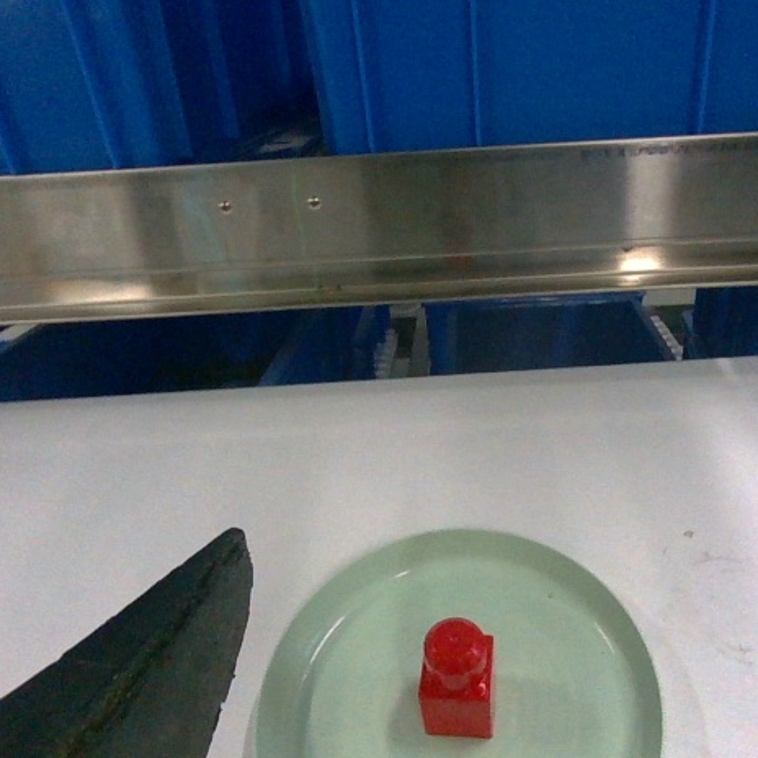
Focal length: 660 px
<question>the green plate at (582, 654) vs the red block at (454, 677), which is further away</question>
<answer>The green plate, by depth.</answer>
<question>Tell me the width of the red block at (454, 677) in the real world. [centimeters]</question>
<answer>About 3.1 centimeters, judging by the image.</answer>
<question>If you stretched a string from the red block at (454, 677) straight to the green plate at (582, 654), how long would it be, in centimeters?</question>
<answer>Around 8.3 centimeters, point to point.</answer>
